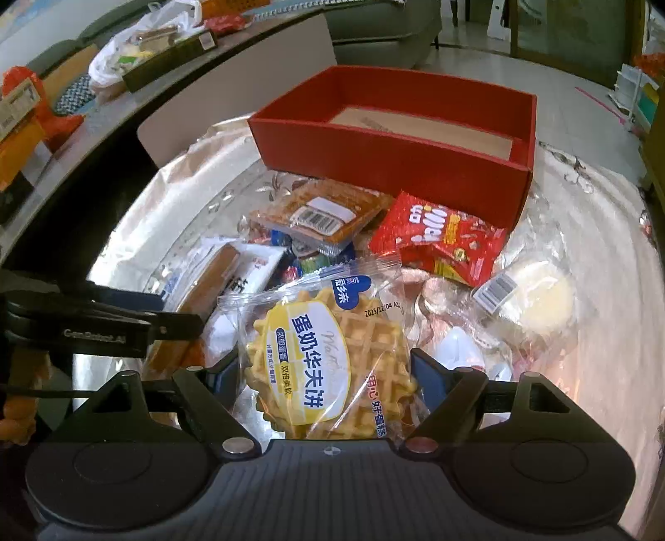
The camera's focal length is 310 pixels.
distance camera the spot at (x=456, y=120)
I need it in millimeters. roughly 345mm
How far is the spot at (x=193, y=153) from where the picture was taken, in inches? roughly 15.1in
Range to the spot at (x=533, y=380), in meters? roughly 0.076m
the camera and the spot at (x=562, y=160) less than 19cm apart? no
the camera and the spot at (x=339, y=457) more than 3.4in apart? no
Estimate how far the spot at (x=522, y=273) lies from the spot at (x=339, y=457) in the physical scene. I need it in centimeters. roughly 17.9cm
